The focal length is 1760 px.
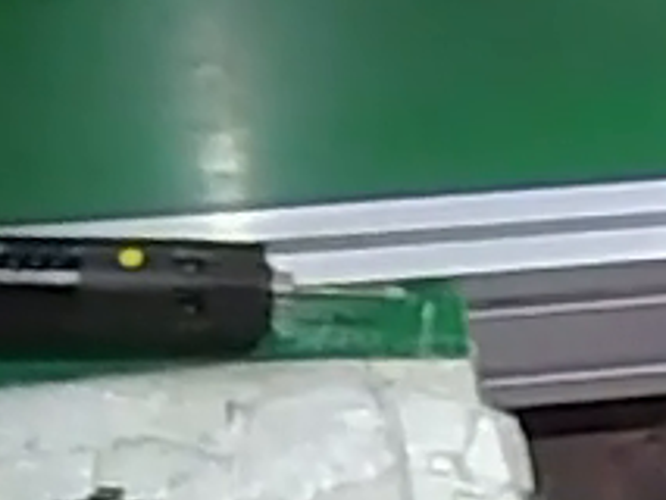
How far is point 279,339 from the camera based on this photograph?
599 mm

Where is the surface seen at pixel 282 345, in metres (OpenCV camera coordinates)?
(-0.017, 0.032, 0.599)

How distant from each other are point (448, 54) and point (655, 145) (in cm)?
37.1

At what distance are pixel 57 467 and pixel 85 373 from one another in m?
0.043

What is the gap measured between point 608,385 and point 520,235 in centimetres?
8.1

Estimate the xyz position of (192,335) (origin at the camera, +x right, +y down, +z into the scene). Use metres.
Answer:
(-0.047, 0.029, 0.591)

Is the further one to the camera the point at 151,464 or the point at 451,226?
the point at 451,226

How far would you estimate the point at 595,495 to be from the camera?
1285 millimetres

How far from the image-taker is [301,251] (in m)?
0.628

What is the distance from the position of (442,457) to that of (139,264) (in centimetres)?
12.0

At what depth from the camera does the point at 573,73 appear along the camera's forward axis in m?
1.020

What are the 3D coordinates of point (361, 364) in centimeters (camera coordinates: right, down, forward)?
(1.0, 3.9, 59.5)

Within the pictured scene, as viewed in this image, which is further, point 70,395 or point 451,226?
point 451,226

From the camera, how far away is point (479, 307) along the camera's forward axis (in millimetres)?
644

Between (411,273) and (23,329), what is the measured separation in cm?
13.8

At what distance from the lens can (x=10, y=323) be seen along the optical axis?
593mm

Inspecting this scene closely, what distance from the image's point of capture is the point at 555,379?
2.213 feet

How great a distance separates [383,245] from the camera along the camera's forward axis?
2.096 feet

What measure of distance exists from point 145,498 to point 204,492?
0.018 metres

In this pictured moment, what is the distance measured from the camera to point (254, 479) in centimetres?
55.8
